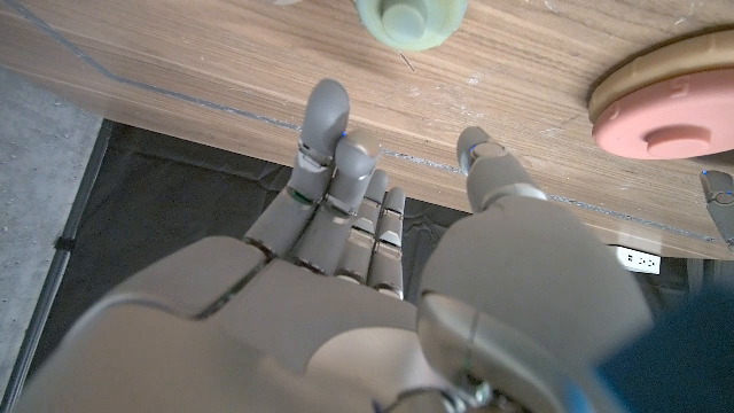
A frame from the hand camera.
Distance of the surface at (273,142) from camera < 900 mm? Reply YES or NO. YES
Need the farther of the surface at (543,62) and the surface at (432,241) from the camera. The surface at (432,241)
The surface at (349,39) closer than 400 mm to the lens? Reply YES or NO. YES
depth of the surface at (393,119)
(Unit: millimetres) Approx. 298 mm
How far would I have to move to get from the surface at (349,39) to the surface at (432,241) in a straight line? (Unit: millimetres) Approx. 527 mm
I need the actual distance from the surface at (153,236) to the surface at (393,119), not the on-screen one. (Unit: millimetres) Approx. 601 mm
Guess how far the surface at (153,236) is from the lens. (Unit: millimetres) Approx. 572 mm
